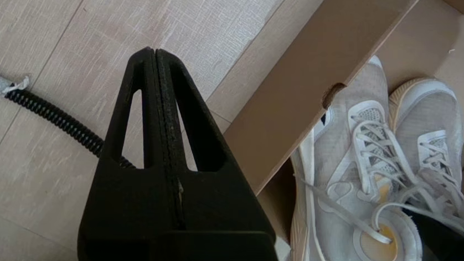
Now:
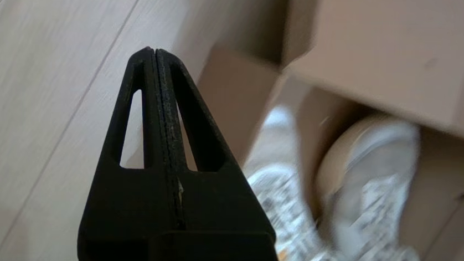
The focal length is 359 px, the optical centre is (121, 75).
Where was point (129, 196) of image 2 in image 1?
on the gripper
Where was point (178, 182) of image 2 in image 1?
on the gripper
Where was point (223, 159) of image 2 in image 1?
on the gripper
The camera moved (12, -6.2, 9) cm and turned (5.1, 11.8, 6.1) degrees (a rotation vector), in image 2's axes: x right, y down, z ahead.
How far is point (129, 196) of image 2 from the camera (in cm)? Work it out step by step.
In image 1: it moves with the camera, so can't triangulate
Depth ≈ 7.9 cm
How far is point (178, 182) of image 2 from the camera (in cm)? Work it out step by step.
In image 1: it moves with the camera, so can't triangulate
Depth ≈ 8.2 cm
